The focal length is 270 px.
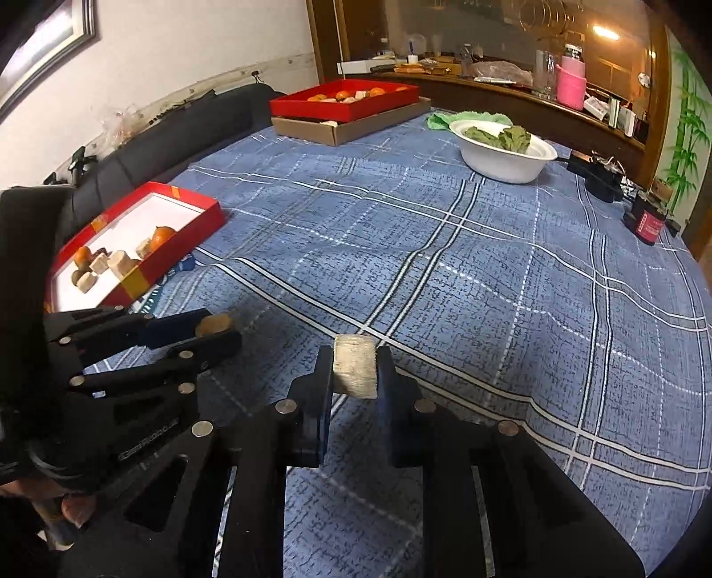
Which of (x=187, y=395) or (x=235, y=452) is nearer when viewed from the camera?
(x=235, y=452)

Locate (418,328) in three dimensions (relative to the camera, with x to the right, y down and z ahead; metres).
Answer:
(0.042, 0.024, 0.168)

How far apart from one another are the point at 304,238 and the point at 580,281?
0.251 meters

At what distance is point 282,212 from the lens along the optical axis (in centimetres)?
28.1

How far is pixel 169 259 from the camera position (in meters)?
0.237

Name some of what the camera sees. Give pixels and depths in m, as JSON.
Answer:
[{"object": "red white-lined tray", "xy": [187, 198], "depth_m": 0.312}, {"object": "pale cream block", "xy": [355, 372], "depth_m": 0.103}]

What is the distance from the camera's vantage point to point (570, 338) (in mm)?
144

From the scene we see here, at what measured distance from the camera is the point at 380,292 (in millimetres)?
191

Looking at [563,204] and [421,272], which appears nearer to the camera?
[421,272]

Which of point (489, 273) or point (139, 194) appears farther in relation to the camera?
point (139, 194)

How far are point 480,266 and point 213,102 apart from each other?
55.08 inches

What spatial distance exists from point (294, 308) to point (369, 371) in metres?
0.100

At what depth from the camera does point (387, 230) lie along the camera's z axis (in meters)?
0.236

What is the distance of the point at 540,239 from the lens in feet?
0.691

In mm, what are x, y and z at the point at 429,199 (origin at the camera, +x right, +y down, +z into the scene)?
(81, -95, 267)

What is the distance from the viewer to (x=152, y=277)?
22.4 cm

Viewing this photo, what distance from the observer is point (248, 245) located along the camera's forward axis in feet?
0.816

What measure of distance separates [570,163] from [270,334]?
1.618 feet
